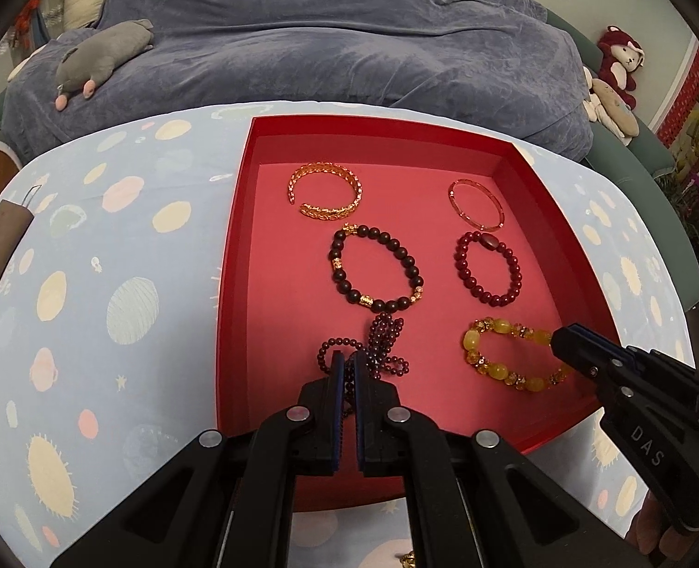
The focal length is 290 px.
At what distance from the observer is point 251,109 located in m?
0.275

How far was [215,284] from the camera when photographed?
16.5 centimetres

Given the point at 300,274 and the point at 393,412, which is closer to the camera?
the point at 393,412

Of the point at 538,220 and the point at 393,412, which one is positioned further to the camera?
the point at 538,220

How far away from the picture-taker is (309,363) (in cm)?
14.8

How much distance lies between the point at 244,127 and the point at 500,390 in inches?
12.85

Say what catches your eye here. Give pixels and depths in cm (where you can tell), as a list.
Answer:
- dark red bead bracelet (487, 273)
- yellow bead bracelet (501, 354)
- gold cuff (325, 192): 21.2 cm
- small gold ring (408, 562)
- red tray (235, 280): 13.4 cm
- thin orange bangle (476, 203)

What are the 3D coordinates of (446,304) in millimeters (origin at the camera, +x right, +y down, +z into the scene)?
(64, 13, 179)

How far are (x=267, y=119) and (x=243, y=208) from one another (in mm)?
86

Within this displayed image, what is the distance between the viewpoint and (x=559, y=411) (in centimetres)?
14.8

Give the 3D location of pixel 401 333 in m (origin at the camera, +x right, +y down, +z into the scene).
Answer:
(0.031, 0.029, 0.165)

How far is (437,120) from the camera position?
317mm

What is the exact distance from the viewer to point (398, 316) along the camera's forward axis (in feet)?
0.557

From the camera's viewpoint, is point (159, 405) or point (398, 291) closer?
point (159, 405)

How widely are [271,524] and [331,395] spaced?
5.0 cm

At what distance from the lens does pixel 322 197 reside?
209mm

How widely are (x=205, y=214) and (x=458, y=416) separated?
219 millimetres

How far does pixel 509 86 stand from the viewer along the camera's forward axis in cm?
64.7
